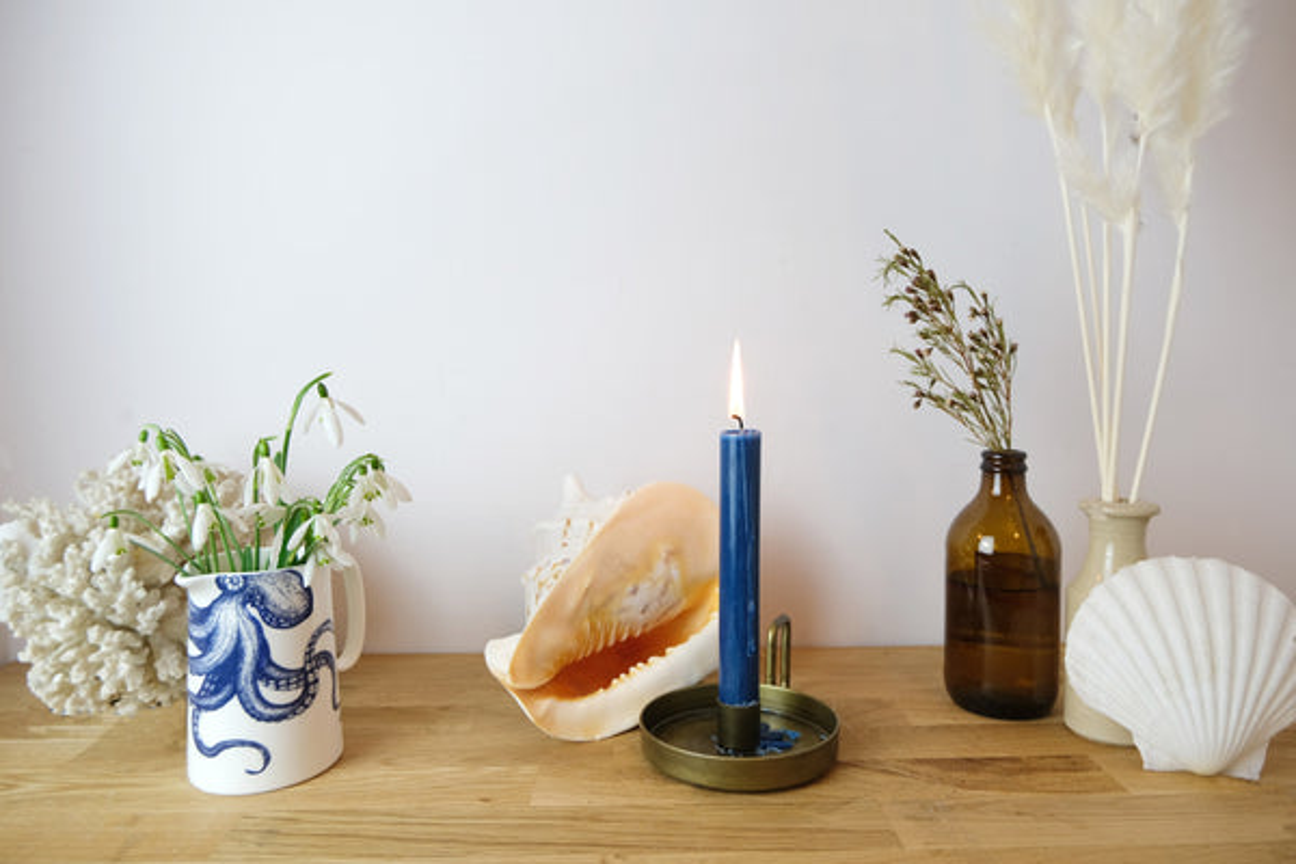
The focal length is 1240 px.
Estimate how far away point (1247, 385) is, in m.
0.87
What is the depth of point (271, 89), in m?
0.84
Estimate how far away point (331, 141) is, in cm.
84.8
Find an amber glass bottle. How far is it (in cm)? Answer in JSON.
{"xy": [1003, 597], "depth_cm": 73.6}
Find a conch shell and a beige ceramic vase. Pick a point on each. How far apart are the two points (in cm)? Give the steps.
Conch shell: at (614, 610), depth ≈ 75.2 cm
Beige ceramic vase: at (1098, 567), depth ≈ 72.1 cm
Offset across the image ≈ 28.3 cm
Depth offset = 75.2 − 72.1 = 3.1 cm
Distance = √(offset across the image² + depth offset²) = √(28.3² + 3.1²) = 28.5 cm
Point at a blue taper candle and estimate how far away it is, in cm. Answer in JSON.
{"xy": [737, 575], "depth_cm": 65.3}
